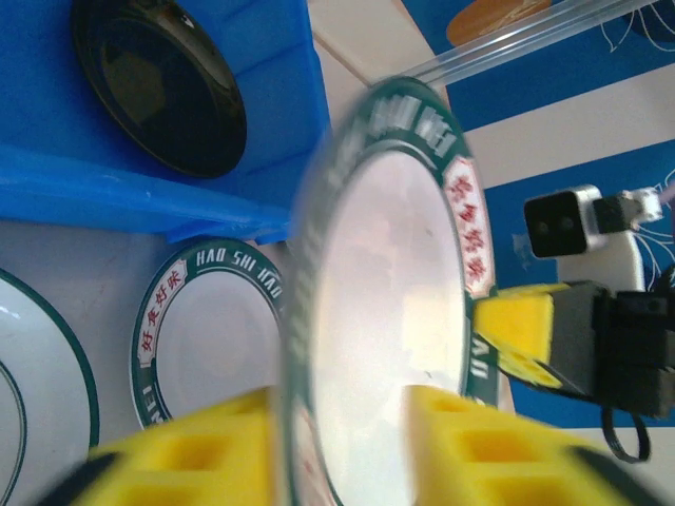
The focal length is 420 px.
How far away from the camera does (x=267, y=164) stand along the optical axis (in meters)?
0.36

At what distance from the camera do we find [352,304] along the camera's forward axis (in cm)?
14.1

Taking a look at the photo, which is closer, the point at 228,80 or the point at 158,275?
the point at 158,275

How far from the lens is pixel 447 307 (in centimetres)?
20.1

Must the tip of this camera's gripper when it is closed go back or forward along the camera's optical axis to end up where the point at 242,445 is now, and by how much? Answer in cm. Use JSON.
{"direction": "back", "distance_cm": 2.7}

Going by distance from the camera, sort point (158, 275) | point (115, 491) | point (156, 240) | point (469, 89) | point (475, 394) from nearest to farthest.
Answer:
1. point (115, 491)
2. point (475, 394)
3. point (158, 275)
4. point (156, 240)
5. point (469, 89)

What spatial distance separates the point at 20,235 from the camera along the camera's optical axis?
0.22m

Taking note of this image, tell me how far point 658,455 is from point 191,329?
67.4 centimetres

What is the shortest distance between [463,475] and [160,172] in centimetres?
29.7

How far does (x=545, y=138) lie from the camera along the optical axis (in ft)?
2.27

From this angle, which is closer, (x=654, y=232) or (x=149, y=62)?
(x=149, y=62)

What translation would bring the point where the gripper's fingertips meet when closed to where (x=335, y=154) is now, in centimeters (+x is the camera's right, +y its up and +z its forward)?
(-0.2, 6.0, 1.4)

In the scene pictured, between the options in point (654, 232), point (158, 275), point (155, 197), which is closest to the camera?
point (155, 197)

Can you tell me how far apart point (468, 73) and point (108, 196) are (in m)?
0.73

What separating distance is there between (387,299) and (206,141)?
0.771ft

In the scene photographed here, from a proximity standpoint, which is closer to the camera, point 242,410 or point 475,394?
point 242,410

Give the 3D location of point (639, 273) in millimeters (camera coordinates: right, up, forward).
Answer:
(180, -13, 245)

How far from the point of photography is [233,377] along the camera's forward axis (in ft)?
1.06

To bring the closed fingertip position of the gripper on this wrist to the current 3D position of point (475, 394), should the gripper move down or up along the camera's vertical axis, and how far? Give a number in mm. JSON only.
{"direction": "down", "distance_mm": 39}

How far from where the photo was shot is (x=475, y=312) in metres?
0.21

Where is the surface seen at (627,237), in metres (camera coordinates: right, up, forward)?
(0.172, 0.009, 0.245)

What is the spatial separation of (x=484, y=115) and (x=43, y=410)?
74.5cm

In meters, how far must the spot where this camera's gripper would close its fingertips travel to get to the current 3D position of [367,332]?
0.06

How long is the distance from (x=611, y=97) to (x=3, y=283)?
790 mm

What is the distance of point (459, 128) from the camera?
18.0cm

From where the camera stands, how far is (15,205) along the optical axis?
0.18 m

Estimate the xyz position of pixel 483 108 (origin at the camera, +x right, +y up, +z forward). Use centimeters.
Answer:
(26.0, 25.8, 73.7)
